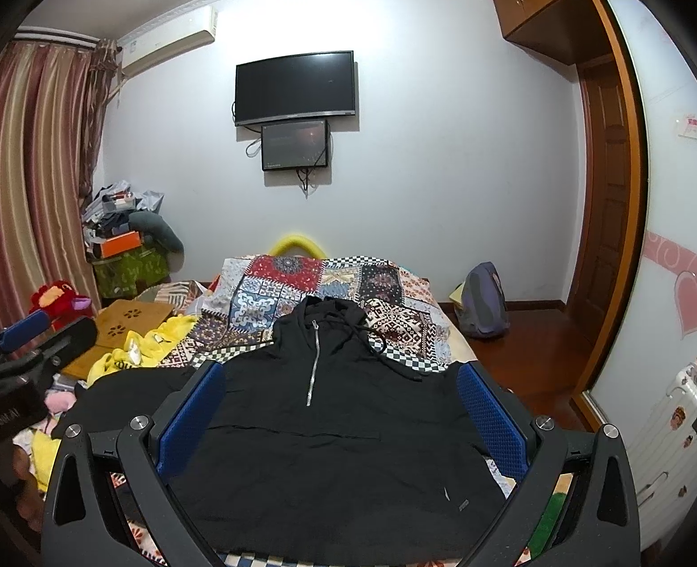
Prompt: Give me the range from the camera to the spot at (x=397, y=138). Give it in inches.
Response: Approx. 55.8in

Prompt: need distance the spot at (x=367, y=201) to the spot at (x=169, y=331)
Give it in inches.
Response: Approx. 49.6in

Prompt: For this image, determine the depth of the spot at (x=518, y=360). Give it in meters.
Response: Approx. 1.290m

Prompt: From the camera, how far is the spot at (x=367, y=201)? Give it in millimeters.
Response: Approx. 1568mm

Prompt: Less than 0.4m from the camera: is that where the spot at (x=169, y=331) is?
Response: No

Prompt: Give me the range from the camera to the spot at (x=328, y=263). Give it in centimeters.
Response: Approx. 102.3cm

